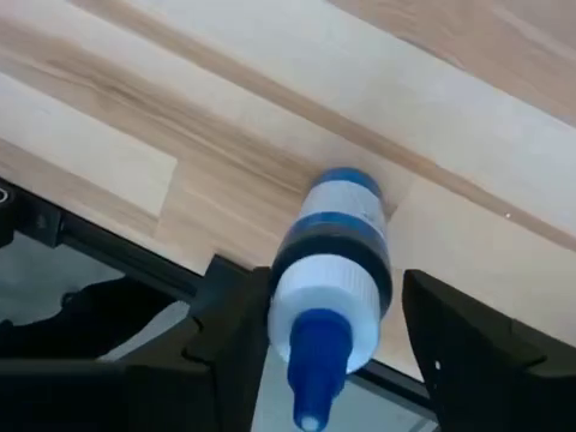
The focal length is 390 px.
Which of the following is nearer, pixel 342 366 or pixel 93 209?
pixel 342 366

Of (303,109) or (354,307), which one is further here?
(303,109)

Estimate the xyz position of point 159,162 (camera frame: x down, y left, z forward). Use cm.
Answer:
(-2.6, 6.2, 19.2)

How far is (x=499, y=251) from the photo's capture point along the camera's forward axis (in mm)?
179

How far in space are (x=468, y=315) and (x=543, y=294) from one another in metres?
0.141

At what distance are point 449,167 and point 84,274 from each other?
0.213 m

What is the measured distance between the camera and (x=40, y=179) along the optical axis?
207 millimetres

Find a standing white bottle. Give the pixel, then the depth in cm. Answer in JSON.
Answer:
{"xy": [331, 282], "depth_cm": 9.5}

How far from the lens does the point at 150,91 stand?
17.9 cm

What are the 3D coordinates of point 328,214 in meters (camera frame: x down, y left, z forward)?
(-0.001, -0.013, 0.121)

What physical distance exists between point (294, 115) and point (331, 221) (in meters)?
0.073

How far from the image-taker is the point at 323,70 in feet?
0.534

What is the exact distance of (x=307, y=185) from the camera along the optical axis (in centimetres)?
18.3

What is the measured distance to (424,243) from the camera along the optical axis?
184 millimetres

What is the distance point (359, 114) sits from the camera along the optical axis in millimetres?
167

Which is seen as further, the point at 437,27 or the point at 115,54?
the point at 115,54

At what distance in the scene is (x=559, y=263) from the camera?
0.176 metres

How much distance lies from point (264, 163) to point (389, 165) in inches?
2.24
